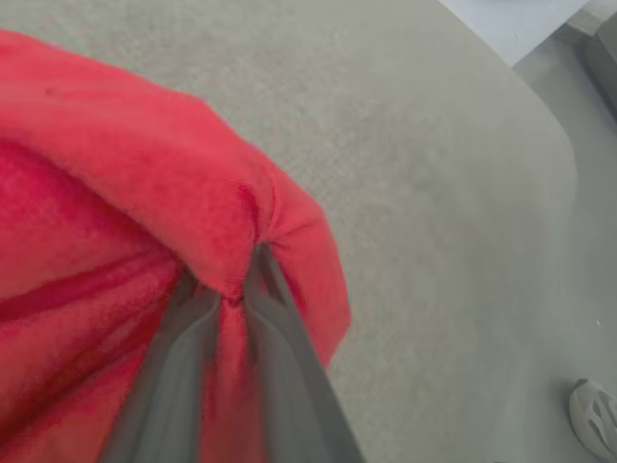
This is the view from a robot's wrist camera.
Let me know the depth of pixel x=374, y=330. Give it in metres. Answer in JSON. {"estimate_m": 0.19}
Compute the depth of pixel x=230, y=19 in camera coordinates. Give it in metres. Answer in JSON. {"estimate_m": 0.24}
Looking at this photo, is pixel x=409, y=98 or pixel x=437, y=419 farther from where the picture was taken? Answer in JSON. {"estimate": "pixel x=409, y=98"}
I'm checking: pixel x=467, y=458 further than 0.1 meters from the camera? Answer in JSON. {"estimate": true}
